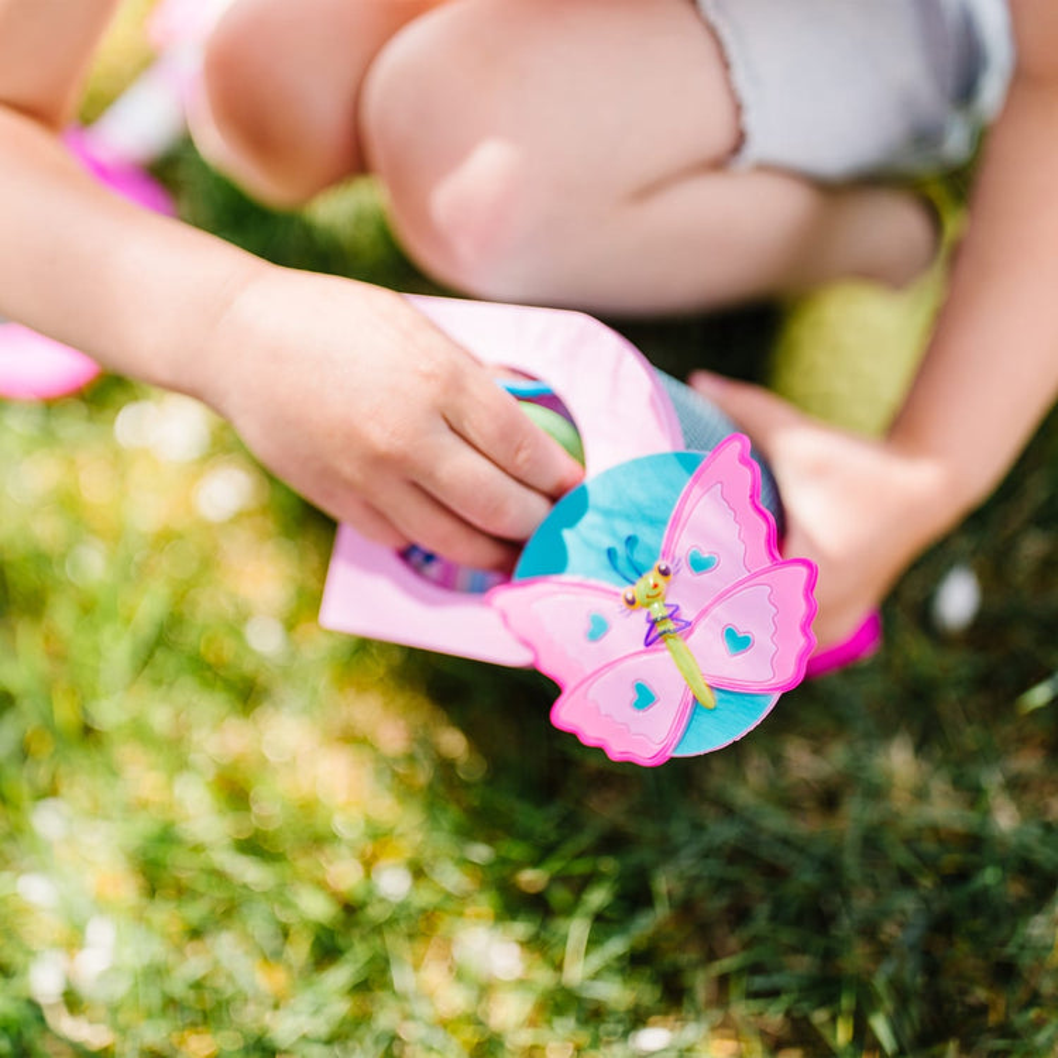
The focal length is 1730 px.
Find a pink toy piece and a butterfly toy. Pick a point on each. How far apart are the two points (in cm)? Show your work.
Pink toy piece: at (605, 439), depth ≈ 48.3 cm
Butterfly toy: at (670, 617), depth ≈ 44.0 cm
Difference across the image ≈ 5.0 cm
Depth difference = 48.3 − 44.0 = 4.3 cm
Distance = √(difference across the image² + depth difference²) = √(5.0² + 4.3²) = 6.6 cm
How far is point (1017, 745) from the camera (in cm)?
59.4
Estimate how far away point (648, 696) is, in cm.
43.9
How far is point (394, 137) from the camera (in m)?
0.562
